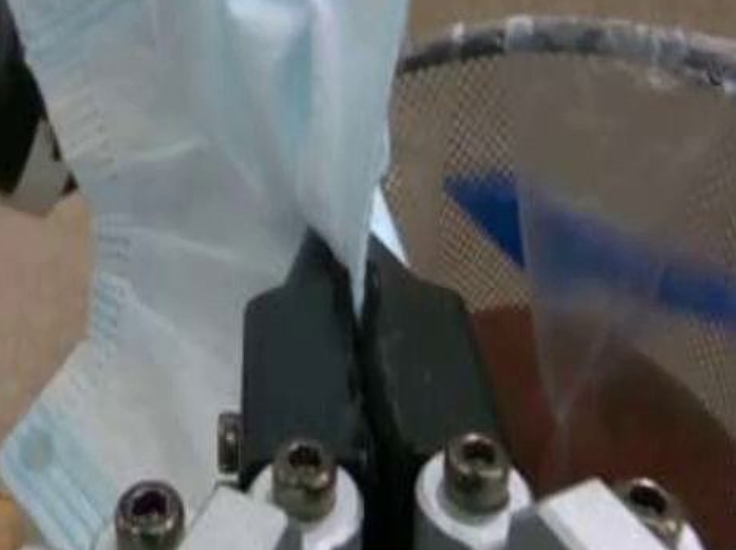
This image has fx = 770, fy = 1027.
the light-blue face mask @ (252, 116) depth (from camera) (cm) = 13.2
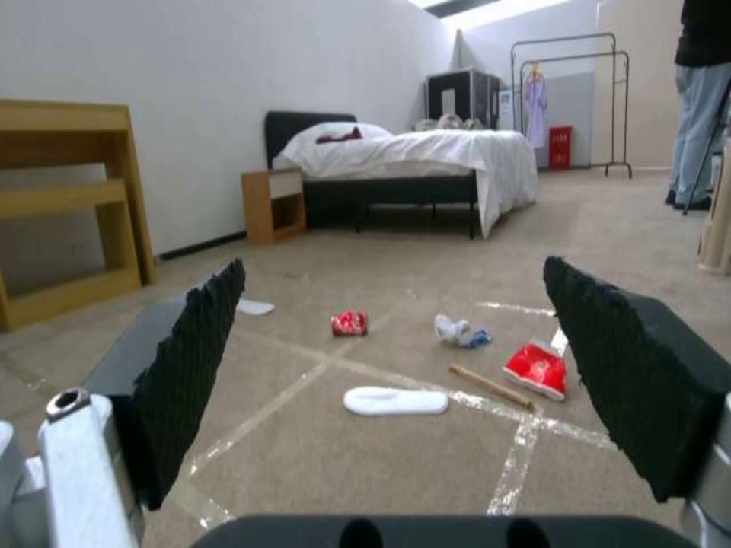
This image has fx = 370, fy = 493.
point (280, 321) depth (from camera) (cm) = 155.4
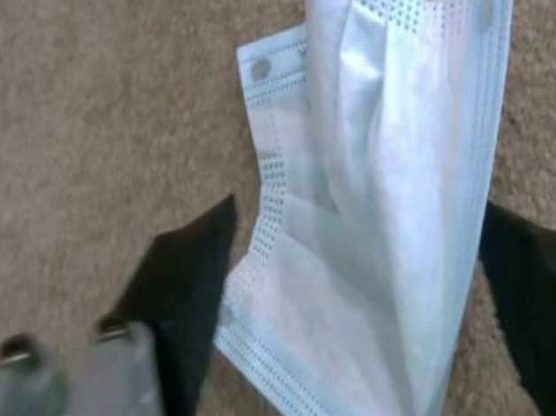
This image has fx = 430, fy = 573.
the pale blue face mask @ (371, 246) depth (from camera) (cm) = 11.4
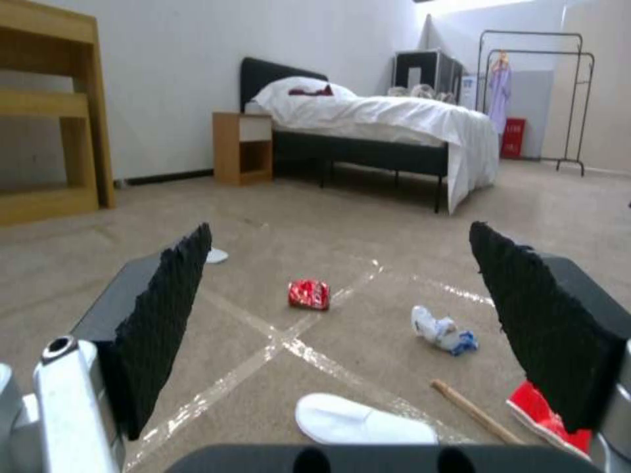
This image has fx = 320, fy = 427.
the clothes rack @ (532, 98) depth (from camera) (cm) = 551.4
